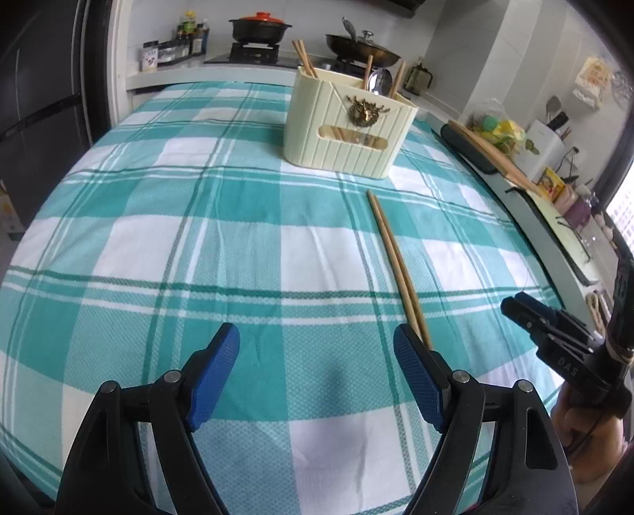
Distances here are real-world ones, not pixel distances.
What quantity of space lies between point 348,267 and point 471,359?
0.150 meters

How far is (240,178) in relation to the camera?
0.263 meters

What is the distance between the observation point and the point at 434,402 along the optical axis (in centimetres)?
6.6

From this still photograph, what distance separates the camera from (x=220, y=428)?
11.5cm

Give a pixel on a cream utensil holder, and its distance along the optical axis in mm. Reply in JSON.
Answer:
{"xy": [349, 131], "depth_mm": 271}

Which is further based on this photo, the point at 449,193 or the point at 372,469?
the point at 449,193

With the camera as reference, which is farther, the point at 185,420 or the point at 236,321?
the point at 236,321

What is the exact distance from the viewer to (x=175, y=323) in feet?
0.489

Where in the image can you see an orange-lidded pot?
(260, 26)

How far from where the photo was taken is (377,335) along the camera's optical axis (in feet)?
0.595

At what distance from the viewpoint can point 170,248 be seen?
7.28 inches

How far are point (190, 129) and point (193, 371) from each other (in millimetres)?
390

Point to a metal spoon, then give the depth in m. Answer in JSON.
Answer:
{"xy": [380, 82], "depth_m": 0.300}

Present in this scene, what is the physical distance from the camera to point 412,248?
258 mm

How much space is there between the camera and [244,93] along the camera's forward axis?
488 mm

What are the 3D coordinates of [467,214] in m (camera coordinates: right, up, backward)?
(0.260, 0.082, -0.355)

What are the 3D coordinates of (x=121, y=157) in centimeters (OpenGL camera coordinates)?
(-27.8, 15.1, -24.6)

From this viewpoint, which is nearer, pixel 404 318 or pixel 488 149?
pixel 404 318

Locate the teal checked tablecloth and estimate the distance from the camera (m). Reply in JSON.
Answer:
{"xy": [237, 221], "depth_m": 0.221}

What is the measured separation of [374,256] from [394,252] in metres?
0.021

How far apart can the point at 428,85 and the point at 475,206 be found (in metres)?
0.961
